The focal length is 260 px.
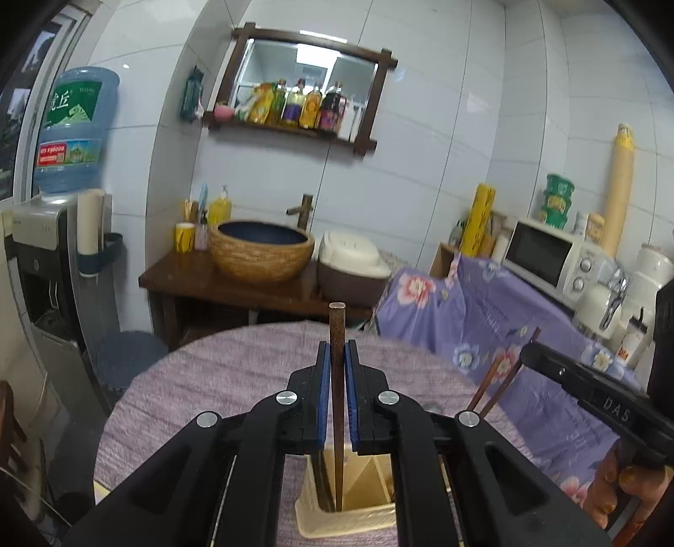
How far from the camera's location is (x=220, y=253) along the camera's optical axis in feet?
2.456

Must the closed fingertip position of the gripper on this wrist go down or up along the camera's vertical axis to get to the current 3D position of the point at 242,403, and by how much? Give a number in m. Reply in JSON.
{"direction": "down", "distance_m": 0.169}

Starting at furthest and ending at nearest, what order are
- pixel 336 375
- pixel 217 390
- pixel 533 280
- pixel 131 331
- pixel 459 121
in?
pixel 459 121 → pixel 533 280 → pixel 131 331 → pixel 217 390 → pixel 336 375

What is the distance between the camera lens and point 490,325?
2.853ft

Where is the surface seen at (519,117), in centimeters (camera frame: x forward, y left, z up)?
(90.5, -97.0, 88.3)

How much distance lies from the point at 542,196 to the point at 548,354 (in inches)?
44.80

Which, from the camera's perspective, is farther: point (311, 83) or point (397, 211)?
point (397, 211)

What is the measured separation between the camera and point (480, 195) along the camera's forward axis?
1031 mm

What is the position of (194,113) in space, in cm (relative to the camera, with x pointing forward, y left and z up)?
(65.1, 49.7, 58.7)

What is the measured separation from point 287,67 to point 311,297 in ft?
3.368

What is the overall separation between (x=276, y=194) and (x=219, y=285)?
0.527 meters

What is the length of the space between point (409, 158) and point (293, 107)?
588 mm

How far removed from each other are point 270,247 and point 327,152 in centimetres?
58.0

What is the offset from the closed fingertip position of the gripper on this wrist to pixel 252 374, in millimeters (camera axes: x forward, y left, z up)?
(322, 162, -140)

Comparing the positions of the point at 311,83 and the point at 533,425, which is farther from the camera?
the point at 311,83

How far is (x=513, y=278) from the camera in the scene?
2.746ft

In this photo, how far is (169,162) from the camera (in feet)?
2.301

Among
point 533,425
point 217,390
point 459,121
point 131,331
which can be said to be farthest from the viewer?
point 459,121

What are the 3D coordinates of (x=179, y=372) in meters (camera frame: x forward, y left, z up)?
(0.392, 0.292, -0.166)

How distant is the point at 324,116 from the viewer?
871mm

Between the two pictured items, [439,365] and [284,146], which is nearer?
[439,365]

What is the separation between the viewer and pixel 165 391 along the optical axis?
341mm

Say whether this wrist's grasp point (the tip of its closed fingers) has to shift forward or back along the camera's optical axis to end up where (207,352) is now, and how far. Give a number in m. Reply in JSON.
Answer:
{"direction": "forward", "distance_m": 0.334}

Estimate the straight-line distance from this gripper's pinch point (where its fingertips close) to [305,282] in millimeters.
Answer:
785

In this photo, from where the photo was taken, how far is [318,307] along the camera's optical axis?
2.590ft

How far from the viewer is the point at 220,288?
0.729m

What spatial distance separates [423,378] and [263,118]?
1.049 metres
